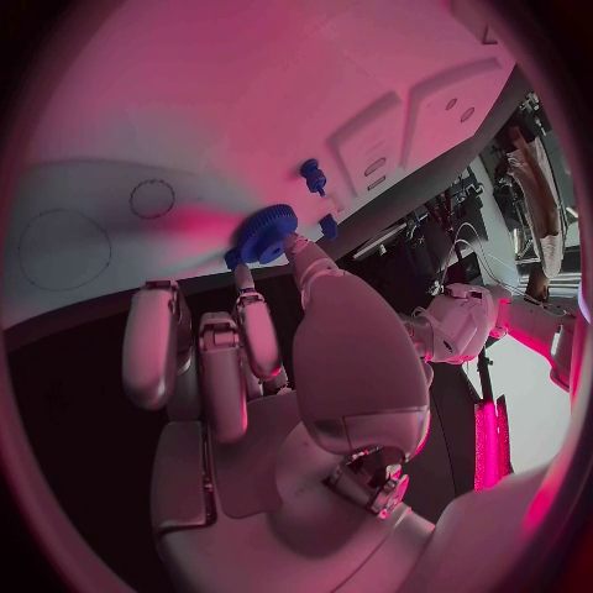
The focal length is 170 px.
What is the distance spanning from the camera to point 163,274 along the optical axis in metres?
0.125

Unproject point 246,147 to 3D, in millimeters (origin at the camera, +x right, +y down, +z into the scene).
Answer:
(-23, -62, 72)

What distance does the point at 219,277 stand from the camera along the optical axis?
8.21 inches

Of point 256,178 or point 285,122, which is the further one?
point 256,178

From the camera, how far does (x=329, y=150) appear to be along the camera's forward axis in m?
0.100

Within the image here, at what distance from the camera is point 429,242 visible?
3.552ft

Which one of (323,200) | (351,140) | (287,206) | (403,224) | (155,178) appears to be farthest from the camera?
(403,224)

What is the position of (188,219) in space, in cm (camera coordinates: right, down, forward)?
(-6.7, -4.0, 9.2)

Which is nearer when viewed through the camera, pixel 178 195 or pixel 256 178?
pixel 178 195

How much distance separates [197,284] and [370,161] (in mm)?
218

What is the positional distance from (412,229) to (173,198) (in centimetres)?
145.8

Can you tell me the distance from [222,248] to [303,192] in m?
0.087

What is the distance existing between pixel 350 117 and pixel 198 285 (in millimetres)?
212

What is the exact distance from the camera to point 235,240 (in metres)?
0.151

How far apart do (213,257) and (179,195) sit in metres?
0.086

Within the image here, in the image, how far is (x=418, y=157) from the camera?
0.457 ft

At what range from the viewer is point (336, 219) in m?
0.237

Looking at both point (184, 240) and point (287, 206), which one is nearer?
point (184, 240)

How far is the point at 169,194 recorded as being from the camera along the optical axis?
6.7 centimetres

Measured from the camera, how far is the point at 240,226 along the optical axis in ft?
0.443

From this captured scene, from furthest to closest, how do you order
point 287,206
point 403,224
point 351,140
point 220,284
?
point 403,224 → point 220,284 → point 287,206 → point 351,140

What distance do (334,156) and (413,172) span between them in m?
0.189

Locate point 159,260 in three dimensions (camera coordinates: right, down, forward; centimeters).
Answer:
(-10.4, -2.3, 10.6)
